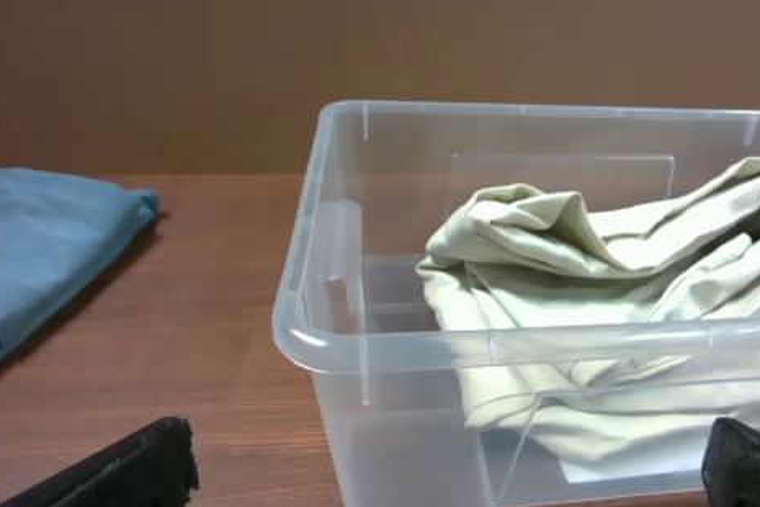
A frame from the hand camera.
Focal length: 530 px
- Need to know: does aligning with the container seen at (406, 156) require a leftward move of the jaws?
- Yes
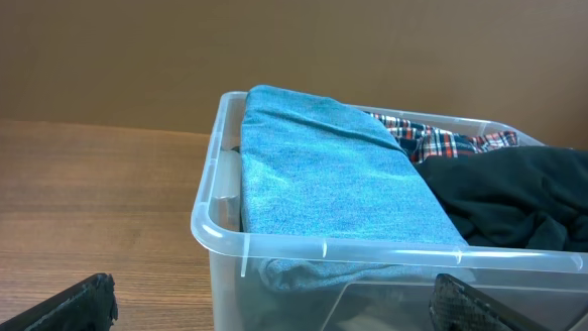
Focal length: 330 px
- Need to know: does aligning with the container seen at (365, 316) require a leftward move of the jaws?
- No
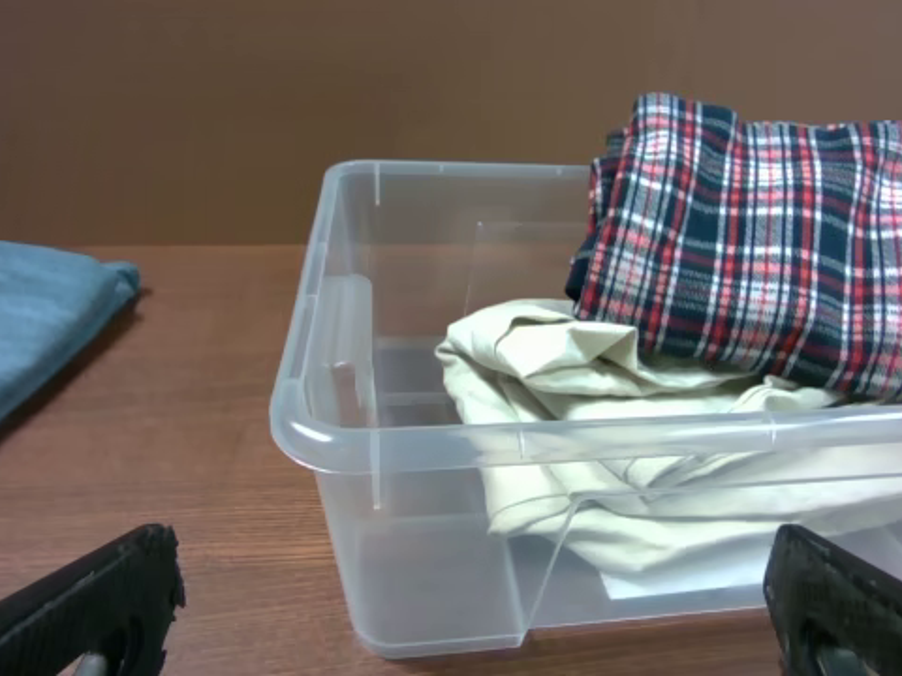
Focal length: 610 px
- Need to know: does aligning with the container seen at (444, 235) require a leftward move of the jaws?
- Yes
